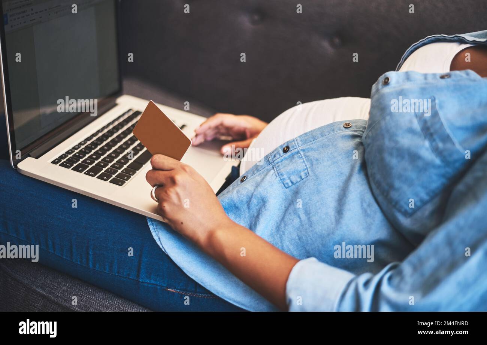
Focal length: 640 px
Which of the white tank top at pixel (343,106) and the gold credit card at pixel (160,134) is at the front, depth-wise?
The gold credit card
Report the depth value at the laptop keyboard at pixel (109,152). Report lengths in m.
0.974 m
